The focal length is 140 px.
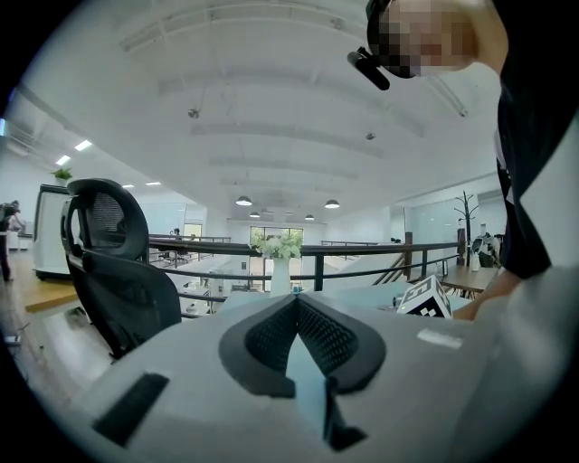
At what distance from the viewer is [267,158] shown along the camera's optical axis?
3908mm

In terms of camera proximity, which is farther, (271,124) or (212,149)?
(212,149)

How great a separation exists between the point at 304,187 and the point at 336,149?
2.288 meters

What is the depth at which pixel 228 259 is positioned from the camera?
5971mm

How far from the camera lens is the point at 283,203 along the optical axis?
6.269 meters

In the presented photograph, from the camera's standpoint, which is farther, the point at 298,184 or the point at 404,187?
the point at 298,184

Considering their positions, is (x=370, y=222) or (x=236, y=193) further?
(x=236, y=193)

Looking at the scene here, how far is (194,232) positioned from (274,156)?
4.148m

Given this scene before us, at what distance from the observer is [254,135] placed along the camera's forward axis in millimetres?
2872

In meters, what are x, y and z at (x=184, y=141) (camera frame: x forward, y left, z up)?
(2.592, 2.795, 2.263)

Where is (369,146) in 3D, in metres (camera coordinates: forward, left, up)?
(3.060, -2.058, 2.247)

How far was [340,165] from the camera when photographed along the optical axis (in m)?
4.057

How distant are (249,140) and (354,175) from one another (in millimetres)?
3747

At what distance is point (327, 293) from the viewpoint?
29.67 inches

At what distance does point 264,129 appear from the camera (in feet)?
9.082

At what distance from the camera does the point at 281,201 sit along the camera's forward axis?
20.153 feet

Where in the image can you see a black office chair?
(118,272)

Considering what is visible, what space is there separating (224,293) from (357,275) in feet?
23.324
